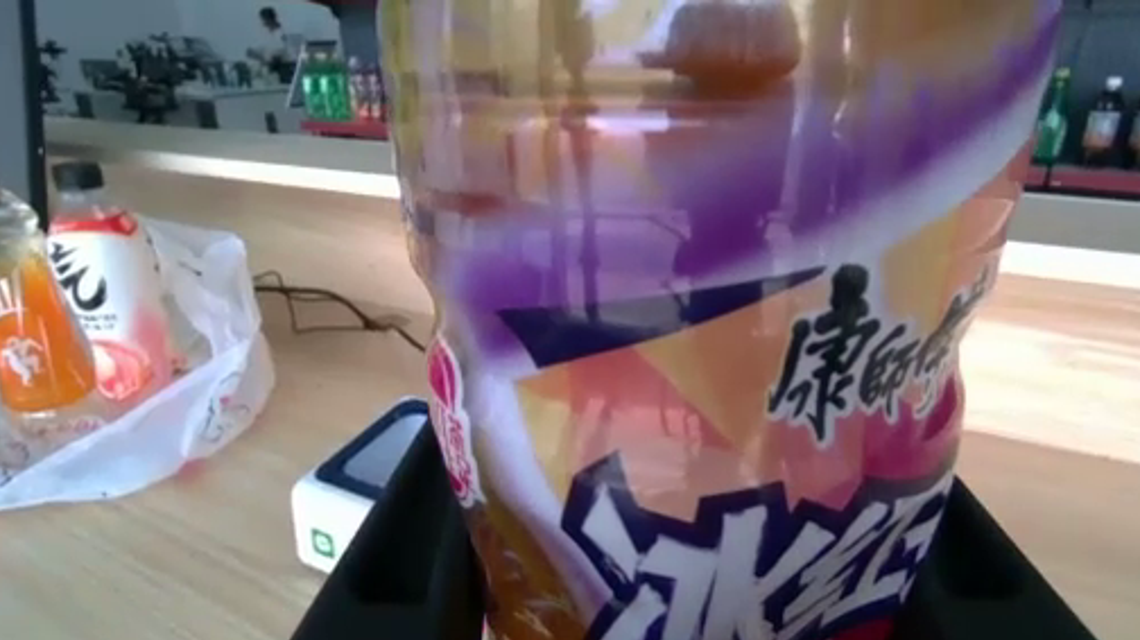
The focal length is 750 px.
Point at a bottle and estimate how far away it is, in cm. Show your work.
Position in the image: (102, 256)
Edge pixels: (66, 163), (154, 391)
Apparent span = sqrt((154 - 66)**2 + (391 - 163)**2) = 244 px
Physical span ~ 16.5 cm
Depth = focal length * physical span / apparent span = 750 * 16.5 / 244 = 50.7 cm
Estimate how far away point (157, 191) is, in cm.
95.4
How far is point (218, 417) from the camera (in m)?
0.540
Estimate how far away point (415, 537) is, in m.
0.091
